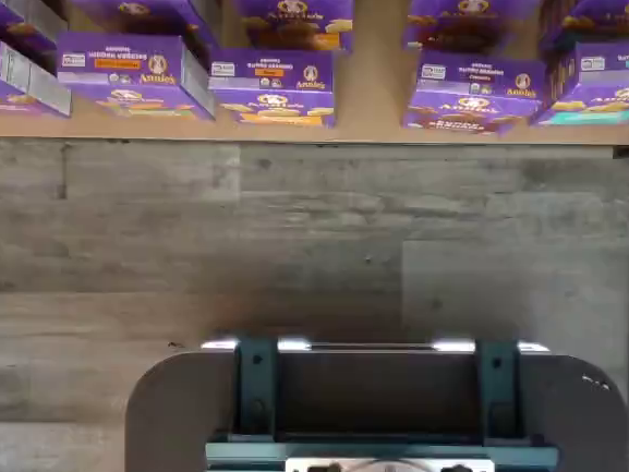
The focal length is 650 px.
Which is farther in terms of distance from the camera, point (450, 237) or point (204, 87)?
point (450, 237)

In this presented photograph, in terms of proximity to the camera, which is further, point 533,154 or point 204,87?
point 533,154

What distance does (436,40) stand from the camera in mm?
867

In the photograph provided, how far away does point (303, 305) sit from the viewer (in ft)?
3.288

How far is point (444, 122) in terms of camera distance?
0.868 meters

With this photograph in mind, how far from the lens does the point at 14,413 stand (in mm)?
1020

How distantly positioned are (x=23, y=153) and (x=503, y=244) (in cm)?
74.4

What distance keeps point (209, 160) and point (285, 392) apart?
462 mm

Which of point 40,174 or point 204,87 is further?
point 40,174

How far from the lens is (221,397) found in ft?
2.172

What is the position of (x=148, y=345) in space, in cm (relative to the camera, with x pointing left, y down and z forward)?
(25.4, 16.7, 101.2)

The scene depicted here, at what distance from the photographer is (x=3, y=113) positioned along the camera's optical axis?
3.111ft

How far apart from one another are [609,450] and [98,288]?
73.9 centimetres

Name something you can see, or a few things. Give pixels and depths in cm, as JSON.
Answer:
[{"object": "grey wood-grain floor", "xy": [299, 230], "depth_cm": 100.5}]

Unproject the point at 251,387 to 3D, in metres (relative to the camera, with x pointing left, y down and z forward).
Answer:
(0.062, 0.149, 0.643)

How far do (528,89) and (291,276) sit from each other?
0.448 metres

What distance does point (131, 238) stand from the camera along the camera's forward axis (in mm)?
1017

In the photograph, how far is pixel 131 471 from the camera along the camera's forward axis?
666mm
